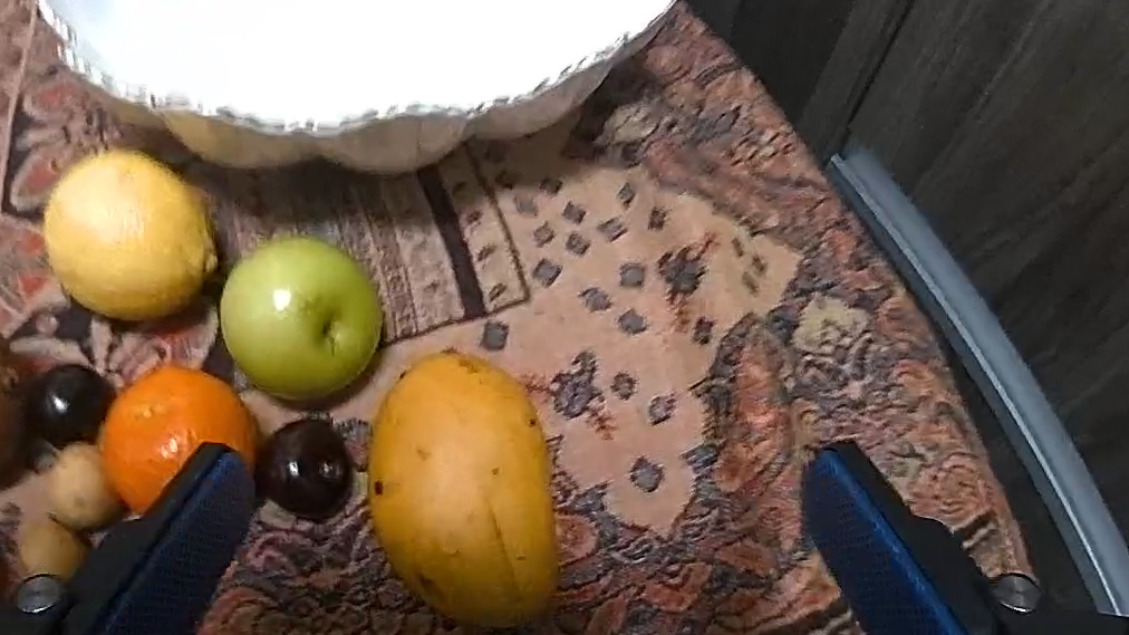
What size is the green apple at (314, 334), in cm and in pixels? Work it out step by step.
True size ~ 4.7 cm
Edges: (249, 255), (352, 381)
Size in pixels = sqrt((352 - 249)**2 + (381 - 255)**2) = 163 px
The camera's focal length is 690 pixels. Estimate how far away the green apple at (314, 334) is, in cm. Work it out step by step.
Depth = focal length * true size / size in pixels = 690 * 4.7 / 163 = 19.9 cm
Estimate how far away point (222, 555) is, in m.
0.10
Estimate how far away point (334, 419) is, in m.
0.20
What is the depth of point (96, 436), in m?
0.18
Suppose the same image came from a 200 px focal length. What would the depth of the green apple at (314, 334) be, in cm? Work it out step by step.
Depth = focal length * true size / size in pixels = 200 * 4.7 / 163 = 5.8 cm
